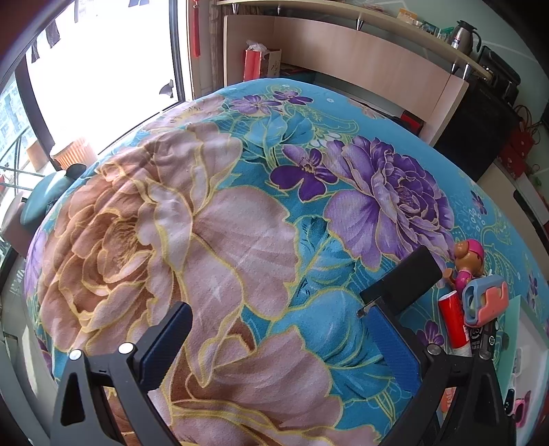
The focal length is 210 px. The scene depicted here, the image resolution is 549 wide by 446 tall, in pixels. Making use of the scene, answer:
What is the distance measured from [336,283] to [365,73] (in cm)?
140.9

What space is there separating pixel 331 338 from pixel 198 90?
150.1 centimetres

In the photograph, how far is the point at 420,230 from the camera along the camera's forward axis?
0.188m

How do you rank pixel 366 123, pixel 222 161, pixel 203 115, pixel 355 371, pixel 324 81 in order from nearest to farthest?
pixel 355 371, pixel 222 161, pixel 203 115, pixel 366 123, pixel 324 81

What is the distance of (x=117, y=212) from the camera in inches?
5.81

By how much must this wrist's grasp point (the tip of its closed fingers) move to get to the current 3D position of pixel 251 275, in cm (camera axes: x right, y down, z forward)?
(-1.9, -1.1, 1.4)

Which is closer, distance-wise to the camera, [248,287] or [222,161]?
[248,287]

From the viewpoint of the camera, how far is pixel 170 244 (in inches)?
5.78

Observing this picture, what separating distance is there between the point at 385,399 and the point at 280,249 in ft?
0.465

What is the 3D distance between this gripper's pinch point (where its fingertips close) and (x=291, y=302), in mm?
14

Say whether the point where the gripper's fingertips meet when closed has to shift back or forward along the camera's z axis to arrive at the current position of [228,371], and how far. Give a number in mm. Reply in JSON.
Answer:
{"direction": "back", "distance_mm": 18}

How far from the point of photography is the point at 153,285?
13.2 cm

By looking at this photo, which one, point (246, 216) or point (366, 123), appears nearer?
point (246, 216)

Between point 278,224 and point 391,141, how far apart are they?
0.808 feet

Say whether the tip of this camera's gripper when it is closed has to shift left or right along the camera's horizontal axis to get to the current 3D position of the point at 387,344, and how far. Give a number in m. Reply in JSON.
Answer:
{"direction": "right", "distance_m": 0.052}

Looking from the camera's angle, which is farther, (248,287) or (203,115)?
(203,115)

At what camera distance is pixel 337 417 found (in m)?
0.101

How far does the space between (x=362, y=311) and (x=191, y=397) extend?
5.20 inches

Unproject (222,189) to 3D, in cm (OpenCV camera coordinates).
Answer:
(-4.9, -4.6, 17.6)

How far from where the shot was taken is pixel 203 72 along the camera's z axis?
95.4cm

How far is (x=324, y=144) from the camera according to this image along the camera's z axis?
229 mm

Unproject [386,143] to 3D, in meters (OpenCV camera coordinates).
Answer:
(0.163, -0.149, 0.262)

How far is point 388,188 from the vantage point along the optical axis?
21.0cm

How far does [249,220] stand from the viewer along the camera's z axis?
0.166 meters

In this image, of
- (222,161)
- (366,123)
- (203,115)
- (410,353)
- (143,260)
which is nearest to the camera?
(410,353)

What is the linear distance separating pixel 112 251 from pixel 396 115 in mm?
1622

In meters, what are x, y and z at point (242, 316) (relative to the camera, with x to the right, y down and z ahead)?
(-0.024, 0.048, 0.130)
